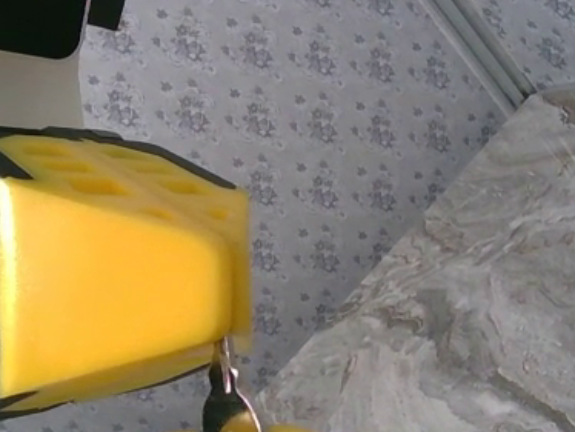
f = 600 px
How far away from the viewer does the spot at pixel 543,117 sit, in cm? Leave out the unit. 76.5
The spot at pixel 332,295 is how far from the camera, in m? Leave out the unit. 0.833
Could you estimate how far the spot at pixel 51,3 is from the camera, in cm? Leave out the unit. 14.2
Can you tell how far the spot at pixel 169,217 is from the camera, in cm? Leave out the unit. 8.9
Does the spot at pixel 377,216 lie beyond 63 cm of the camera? yes
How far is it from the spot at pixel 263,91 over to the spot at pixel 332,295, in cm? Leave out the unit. 29.1
